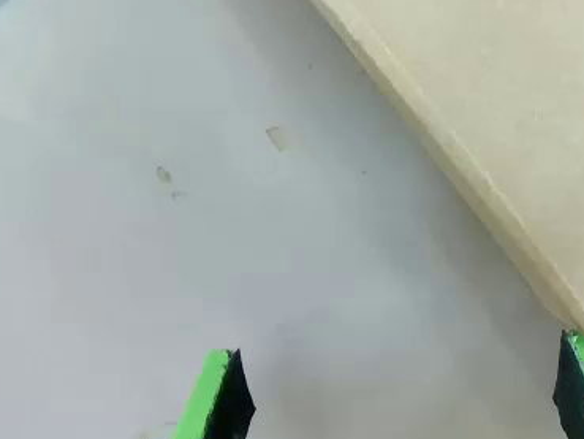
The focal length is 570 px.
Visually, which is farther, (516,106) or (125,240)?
(125,240)

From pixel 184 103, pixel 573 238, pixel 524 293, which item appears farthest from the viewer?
pixel 184 103

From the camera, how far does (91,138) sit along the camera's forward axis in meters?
0.288

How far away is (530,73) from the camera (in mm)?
124

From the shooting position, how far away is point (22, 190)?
0.986ft

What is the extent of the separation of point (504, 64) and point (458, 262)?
11.9 cm

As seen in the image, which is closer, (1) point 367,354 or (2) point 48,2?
(1) point 367,354

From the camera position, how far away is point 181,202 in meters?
0.269

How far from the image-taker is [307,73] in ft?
0.838

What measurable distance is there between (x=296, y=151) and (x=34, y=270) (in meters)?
0.161

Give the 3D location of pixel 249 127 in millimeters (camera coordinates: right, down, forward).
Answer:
(-20, -42, 262)

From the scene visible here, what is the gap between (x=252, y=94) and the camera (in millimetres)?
262

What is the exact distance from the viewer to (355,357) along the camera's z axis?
9.47 inches

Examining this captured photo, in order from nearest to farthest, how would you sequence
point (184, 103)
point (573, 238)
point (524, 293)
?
point (573, 238)
point (524, 293)
point (184, 103)

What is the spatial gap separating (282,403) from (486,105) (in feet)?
0.560

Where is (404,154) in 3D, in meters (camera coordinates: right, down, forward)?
(0.048, -0.028, 0.240)

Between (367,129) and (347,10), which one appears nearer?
(347,10)

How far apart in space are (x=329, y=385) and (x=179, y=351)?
0.242ft

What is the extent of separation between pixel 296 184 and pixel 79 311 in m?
0.133

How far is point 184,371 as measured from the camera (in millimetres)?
264

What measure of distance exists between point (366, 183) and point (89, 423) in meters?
0.190

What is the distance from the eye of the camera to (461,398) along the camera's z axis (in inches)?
8.91

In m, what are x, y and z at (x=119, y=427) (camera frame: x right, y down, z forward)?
(-0.090, 0.105, 0.273)
